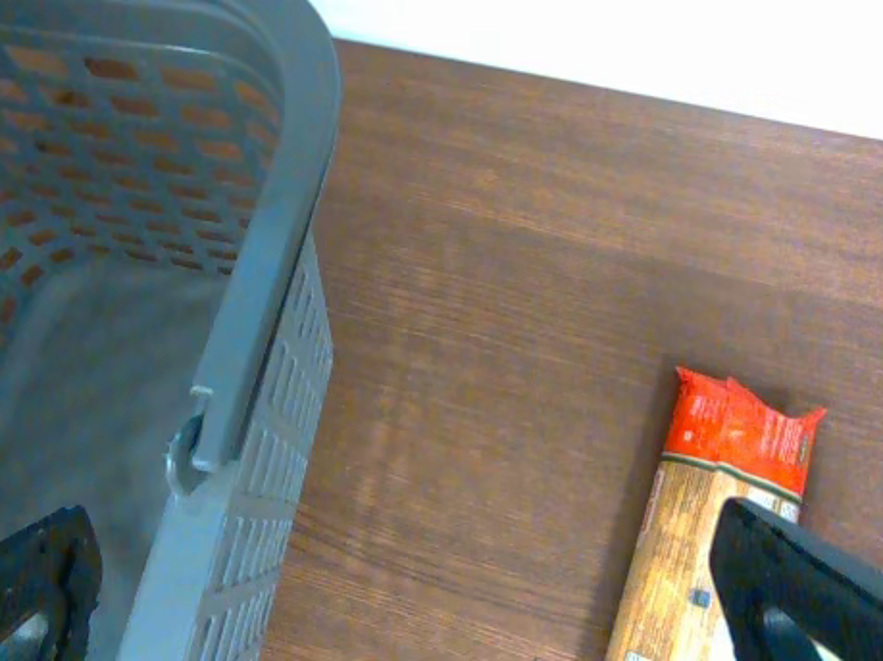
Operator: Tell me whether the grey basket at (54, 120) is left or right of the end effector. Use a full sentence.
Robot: Compared with the jaws, the grey basket is off to the left.
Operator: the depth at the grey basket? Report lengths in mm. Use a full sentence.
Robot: The camera is separated from the grey basket by 315 mm.
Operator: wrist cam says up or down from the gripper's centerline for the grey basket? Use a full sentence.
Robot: In the gripper's camera frame, the direction toward the grey basket is up.
